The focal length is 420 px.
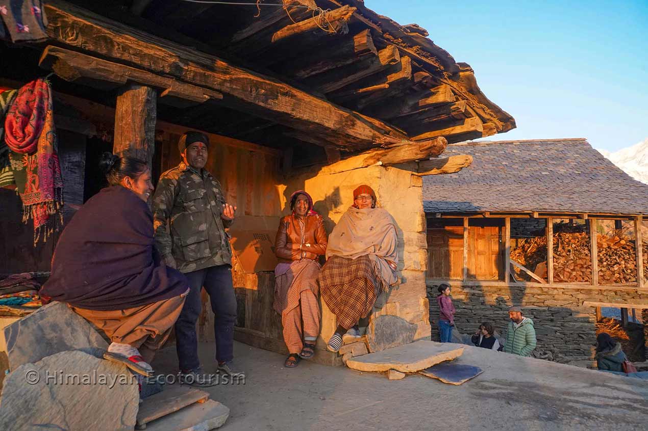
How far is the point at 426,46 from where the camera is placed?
4082 mm

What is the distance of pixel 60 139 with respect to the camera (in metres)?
3.87

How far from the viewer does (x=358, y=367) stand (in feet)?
12.9

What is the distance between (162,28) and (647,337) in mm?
16604

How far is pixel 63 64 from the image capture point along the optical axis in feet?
8.45

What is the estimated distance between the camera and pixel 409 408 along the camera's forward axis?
3041mm

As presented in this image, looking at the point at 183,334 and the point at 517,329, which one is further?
the point at 517,329

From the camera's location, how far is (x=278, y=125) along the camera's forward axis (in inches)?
200

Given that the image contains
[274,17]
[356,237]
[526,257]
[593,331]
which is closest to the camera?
[274,17]

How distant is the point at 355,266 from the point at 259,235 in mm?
1703

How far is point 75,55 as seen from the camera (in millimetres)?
2566

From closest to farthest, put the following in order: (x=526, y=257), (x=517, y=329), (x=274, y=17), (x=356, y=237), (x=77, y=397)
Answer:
(x=77, y=397)
(x=274, y=17)
(x=356, y=237)
(x=517, y=329)
(x=526, y=257)

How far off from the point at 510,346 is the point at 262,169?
5597mm

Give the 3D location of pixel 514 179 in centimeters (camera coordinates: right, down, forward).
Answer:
(696, -131, 1524)

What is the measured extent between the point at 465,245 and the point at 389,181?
9.32 metres

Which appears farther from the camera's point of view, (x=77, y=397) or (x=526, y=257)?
(x=526, y=257)

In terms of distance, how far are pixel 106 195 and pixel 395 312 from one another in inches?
132

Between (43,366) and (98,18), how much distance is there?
219 cm

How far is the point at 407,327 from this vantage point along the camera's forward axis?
490 centimetres

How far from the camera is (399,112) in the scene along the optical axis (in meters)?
4.93

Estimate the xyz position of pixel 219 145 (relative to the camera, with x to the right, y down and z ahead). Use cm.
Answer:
(-132, -88, 526)

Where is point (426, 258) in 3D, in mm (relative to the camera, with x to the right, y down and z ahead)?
(1351, 569, 5508)

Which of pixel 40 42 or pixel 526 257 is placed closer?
pixel 40 42
